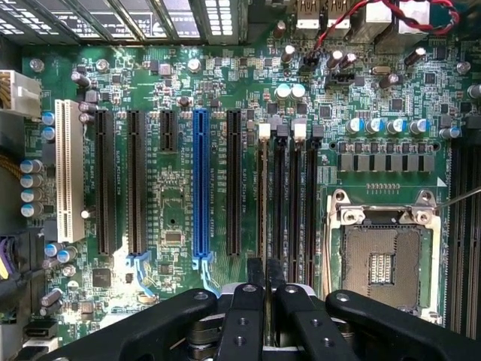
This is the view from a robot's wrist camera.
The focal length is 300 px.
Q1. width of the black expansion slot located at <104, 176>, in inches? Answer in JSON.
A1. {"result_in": 0.5}

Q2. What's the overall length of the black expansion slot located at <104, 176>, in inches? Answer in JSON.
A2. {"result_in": 3.4}

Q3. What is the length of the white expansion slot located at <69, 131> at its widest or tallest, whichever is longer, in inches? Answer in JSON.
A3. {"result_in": 3.3}

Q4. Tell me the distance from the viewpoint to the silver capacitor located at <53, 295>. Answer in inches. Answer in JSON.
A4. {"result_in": 7.3}

